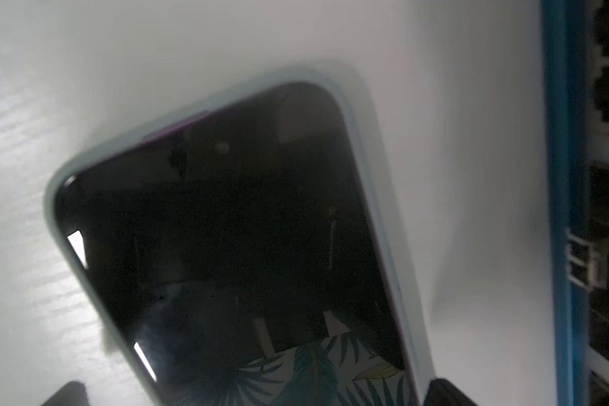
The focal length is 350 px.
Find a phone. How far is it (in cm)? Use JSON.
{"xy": [216, 222], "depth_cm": 9.1}
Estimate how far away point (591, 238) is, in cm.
9.0
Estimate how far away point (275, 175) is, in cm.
8.9
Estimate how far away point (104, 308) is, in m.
0.096
